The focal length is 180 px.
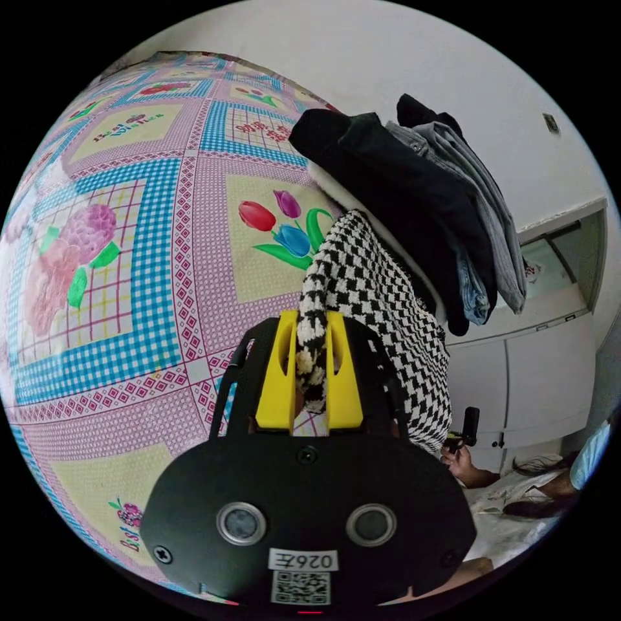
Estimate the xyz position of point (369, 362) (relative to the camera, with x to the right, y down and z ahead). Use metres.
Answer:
(0.027, 0.022, 0.086)

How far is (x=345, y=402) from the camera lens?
69 mm

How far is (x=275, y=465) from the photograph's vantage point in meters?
0.043

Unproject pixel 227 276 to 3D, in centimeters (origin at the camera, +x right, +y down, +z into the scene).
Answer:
(-8.7, -4.1, 16.7)

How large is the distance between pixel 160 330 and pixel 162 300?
2.6 cm

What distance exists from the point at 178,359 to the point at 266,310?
3.86 inches

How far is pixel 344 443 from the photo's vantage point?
49mm

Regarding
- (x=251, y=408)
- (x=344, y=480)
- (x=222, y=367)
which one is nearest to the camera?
(x=344, y=480)

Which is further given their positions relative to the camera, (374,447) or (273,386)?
(273,386)

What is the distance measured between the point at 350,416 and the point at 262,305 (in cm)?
14.5

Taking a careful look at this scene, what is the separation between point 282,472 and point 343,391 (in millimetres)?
41

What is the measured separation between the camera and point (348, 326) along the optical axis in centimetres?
10.7

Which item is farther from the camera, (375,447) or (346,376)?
(346,376)

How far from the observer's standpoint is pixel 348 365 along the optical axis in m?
0.084

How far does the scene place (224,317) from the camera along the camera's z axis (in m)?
0.159

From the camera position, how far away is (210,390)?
138mm

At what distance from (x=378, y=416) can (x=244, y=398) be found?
0.055 m

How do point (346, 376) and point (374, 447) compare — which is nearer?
point (374, 447)

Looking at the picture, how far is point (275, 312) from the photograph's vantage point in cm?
19.0

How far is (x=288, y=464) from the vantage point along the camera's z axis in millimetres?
44

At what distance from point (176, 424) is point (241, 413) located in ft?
0.384

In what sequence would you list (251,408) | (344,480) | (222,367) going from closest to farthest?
(344,480) < (251,408) < (222,367)

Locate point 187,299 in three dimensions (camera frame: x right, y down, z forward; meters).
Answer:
(-0.115, -0.017, 0.140)
